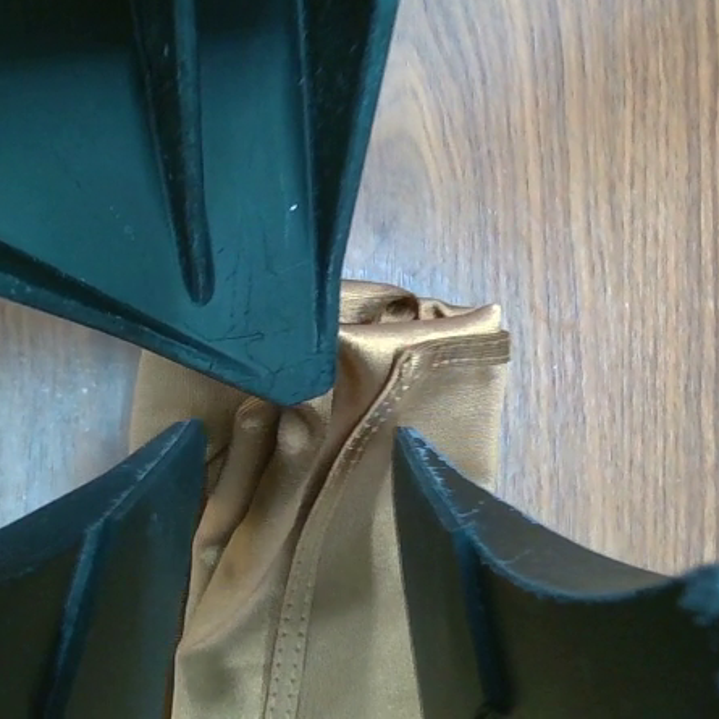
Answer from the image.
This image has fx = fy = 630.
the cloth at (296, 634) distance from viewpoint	15.0 centimeters
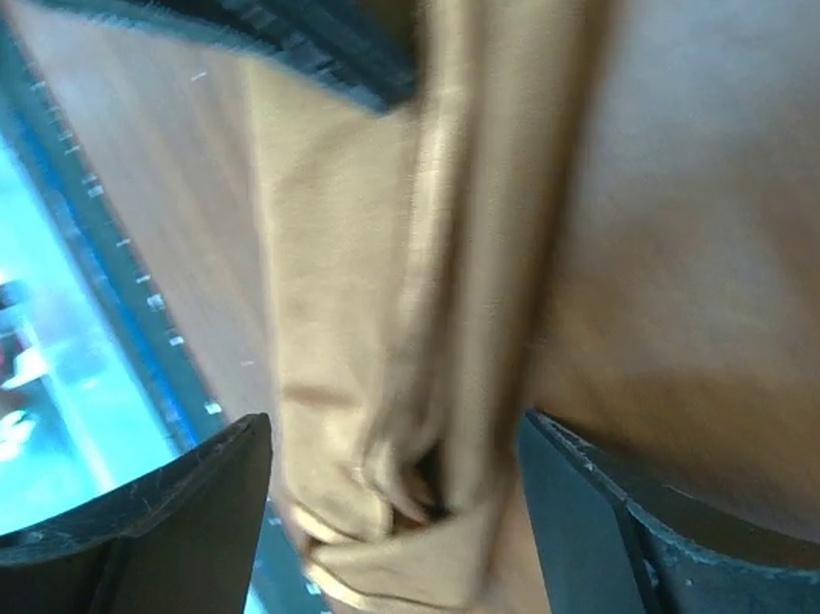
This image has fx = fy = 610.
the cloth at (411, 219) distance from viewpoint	13.5 centimeters
